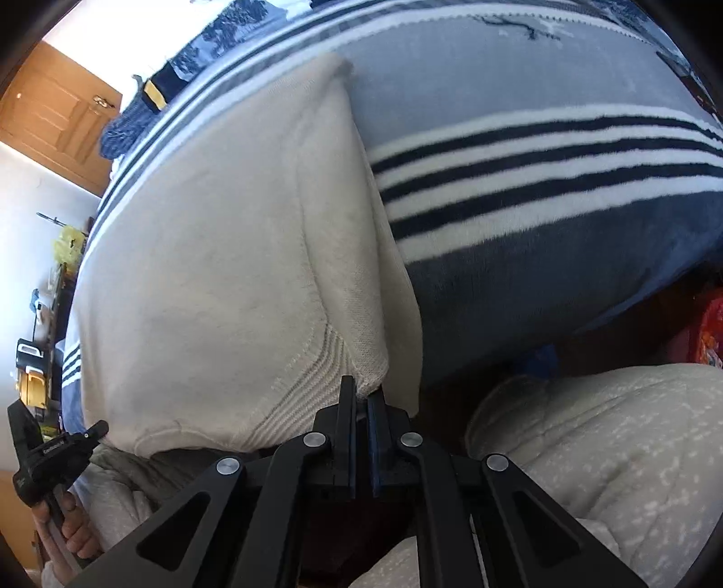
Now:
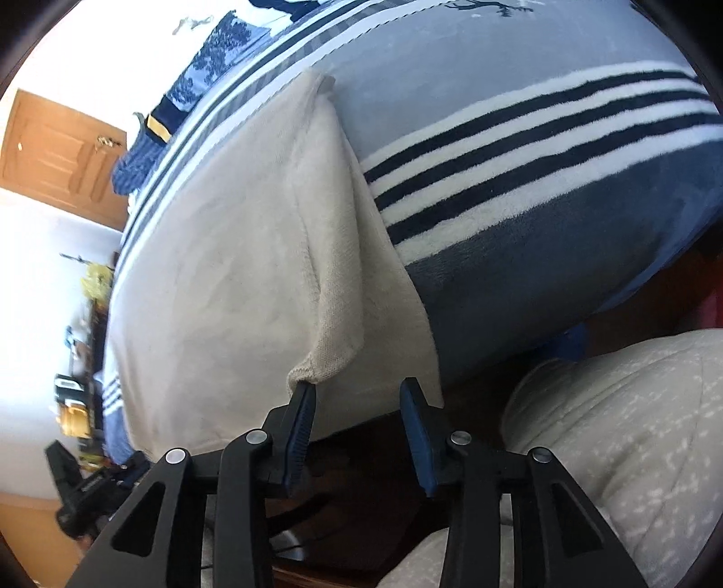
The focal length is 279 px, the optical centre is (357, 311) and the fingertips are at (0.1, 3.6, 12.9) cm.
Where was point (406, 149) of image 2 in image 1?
[417, 148]
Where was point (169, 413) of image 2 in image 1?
[130, 393]
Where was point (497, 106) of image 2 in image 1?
[512, 122]
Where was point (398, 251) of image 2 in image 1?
[400, 248]
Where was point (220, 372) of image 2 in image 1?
[190, 356]
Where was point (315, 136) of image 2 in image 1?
[324, 120]
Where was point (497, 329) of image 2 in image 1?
[489, 338]
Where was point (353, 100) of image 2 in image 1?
[366, 91]
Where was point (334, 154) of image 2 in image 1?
[345, 141]
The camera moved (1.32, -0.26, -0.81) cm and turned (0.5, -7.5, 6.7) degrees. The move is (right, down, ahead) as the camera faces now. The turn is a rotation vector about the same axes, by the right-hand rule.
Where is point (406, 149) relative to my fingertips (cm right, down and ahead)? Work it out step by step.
Same point in image 1: (417, 148)
Lens distortion: large, but it has little effect on this depth
Corrected for the turn = (417, 148) rotated by (-0.5, 7.5, -6.7) degrees = (436, 138)
Disparity in x = 436 − 406 = 30 px
Pixels from centre = 436 − 357 = 79 px
Depth = (focal length × move right − pixels from centre × move ahead) ÷ disparity = (279 × 1.32 − 79 × (-0.81)) ÷ 30 = (368.28 − (-63.99)) ÷ 30 = 432.27 ÷ 30 = 14.4 cm
Right of the camera ≈ 2.9 cm
Down from the camera ≈ -9.6 cm
Offset = (right, down, depth) − fingertips = (2.9, -9.6, 14.4) − (0.1, 3.6, 12.9) = (2.8, -13.2, 1.5) cm
Would closing now pinch that exact spot? no
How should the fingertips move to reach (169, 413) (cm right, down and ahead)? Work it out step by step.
Same point in image 1: (130, 393)
Lens distortion: too large to triangulate
Estimated depth ≈ 23.5 cm
Right of the camera ≈ -20.2 cm
Down from the camera ≈ 11.0 cm
Offset = (right, down, depth) − fingertips = (-20.2, 11.0, 23.5) − (0.1, 3.6, 12.9) = (-20.3, 7.4, 10.6) cm
Would closing now pinch that exact spot? no
